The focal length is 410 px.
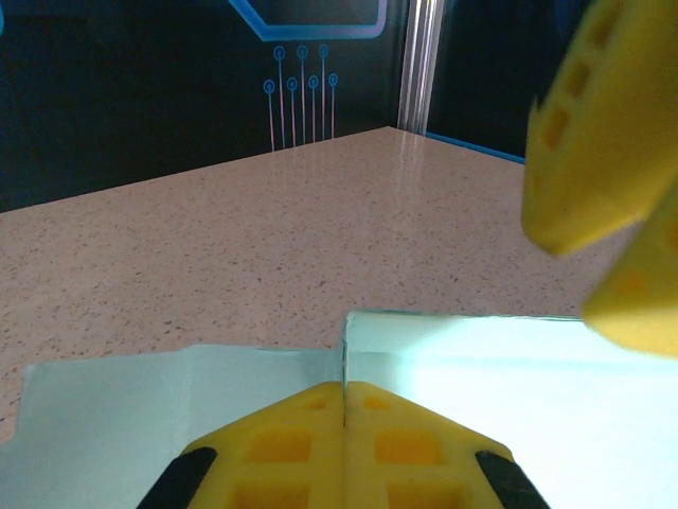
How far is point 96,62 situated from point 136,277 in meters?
0.238

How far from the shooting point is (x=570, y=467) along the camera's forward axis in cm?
13.5

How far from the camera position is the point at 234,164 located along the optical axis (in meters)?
0.523

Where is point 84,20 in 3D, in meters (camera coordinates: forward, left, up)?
(0.378, 0.236, 0.216)

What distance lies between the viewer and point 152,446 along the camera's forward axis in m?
0.192

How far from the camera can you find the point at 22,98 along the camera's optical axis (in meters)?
0.369

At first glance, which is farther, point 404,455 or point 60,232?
point 60,232

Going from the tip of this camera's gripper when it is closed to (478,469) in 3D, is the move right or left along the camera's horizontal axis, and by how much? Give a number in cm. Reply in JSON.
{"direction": "right", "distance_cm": 1.8}

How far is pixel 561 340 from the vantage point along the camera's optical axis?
0.118m

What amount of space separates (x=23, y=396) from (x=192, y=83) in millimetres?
368

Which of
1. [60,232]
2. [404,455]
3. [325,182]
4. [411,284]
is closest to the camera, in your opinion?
[404,455]

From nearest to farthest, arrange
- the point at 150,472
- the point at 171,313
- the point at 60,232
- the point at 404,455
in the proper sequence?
the point at 404,455, the point at 150,472, the point at 171,313, the point at 60,232

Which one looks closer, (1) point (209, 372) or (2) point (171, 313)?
(1) point (209, 372)

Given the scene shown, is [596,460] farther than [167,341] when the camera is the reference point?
No

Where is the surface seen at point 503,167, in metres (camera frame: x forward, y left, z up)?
(0.554, -0.222, 0.117)

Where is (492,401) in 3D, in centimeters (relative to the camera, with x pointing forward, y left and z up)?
(12.4, -4.6, -4.5)

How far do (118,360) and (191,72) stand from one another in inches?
13.73

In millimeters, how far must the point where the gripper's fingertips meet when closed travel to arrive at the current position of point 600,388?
87

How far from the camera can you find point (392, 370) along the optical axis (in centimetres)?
12.0

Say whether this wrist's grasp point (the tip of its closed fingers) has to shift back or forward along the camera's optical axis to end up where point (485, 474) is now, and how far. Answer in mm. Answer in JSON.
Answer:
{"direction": "back", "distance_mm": 36}

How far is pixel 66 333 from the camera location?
253 mm

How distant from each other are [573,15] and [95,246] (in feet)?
1.974

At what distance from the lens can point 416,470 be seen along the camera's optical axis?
58 mm

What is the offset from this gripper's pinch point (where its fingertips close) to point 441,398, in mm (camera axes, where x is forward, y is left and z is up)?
(29, -29, -8)

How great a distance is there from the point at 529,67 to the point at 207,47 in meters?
0.429

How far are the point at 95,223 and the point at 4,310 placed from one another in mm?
127

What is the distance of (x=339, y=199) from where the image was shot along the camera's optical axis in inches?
17.30
